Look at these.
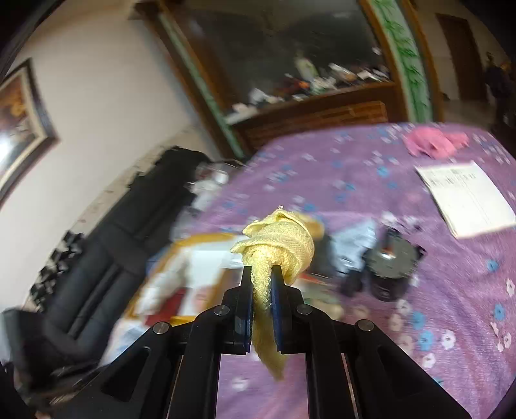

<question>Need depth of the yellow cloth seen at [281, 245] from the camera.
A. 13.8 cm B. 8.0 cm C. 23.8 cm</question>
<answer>A.</answer>
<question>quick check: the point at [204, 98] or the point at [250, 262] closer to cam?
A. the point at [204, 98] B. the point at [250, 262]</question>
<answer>B.</answer>
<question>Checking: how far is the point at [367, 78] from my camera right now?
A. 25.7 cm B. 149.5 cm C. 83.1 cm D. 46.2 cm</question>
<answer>C.</answer>
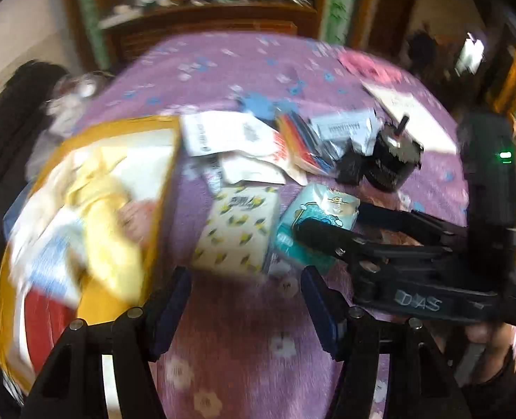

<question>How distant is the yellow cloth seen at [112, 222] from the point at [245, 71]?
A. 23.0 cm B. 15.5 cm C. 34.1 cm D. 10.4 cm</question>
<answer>C.</answer>
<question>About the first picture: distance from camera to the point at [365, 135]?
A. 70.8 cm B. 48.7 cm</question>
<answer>B.</answer>
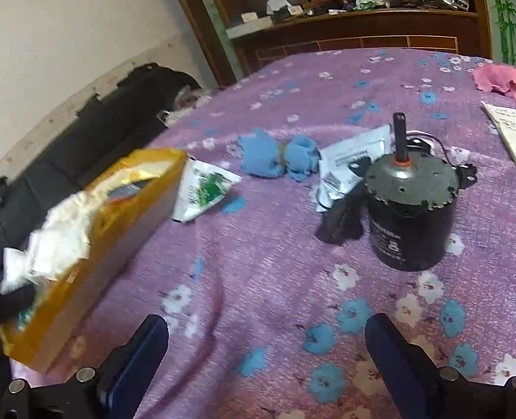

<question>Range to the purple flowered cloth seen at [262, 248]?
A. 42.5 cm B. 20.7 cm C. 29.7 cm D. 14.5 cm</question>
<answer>B.</answer>
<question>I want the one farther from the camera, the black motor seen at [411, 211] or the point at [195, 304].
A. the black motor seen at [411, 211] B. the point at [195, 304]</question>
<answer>B.</answer>
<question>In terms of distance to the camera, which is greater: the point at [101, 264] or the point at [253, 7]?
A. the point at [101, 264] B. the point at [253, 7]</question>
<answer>B.</answer>
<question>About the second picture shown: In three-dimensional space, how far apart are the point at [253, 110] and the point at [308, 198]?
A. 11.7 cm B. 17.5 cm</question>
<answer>A.</answer>
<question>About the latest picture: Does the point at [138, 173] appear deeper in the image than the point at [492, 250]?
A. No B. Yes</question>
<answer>B.</answer>
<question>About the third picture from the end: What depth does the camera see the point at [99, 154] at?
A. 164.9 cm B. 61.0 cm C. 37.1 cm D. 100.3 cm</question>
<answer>D.</answer>
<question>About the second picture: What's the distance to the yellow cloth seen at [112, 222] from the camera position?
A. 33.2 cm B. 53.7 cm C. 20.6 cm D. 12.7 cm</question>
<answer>D.</answer>
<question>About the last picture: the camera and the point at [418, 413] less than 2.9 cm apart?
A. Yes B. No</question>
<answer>B.</answer>
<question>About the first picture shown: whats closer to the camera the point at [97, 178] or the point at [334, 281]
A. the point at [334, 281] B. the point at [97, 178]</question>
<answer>A.</answer>
